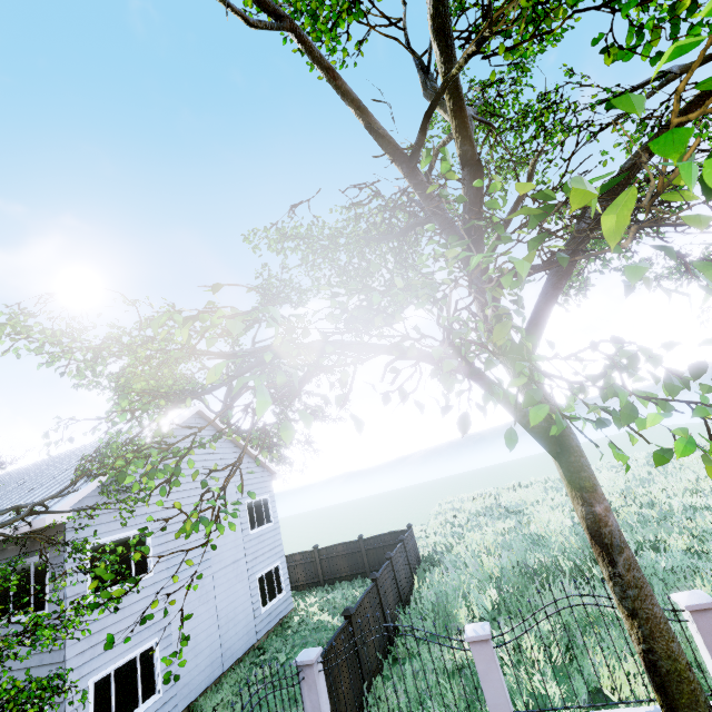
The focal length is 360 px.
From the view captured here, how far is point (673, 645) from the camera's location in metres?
4.73

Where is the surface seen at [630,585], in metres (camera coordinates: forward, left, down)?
(4.99, -3.84, 3.22)

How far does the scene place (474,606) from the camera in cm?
1216

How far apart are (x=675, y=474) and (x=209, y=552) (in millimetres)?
27025

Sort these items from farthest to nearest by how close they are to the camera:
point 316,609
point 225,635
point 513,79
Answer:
1. point 316,609
2. point 225,635
3. point 513,79

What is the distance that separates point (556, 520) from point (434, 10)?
819 inches

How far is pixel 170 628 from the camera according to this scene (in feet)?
35.1

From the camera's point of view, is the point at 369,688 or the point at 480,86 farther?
the point at 480,86

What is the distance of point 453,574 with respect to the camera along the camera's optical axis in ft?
46.6

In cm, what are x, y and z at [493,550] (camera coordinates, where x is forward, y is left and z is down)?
(1683, -649, 918)

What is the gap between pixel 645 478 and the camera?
22.6 meters

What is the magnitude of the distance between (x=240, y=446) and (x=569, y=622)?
530 inches

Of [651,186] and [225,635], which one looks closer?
[651,186]

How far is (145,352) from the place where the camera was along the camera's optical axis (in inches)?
289

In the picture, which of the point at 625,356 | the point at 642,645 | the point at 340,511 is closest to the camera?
the point at 625,356

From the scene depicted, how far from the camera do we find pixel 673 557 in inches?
449

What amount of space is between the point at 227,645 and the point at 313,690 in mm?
7899

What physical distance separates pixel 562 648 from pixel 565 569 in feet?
17.8

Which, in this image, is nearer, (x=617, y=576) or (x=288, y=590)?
(x=617, y=576)

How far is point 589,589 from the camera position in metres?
11.1

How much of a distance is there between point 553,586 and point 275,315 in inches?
560

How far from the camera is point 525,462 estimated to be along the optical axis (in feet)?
198

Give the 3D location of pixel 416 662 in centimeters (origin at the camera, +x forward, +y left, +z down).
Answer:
(963, -164, 829)
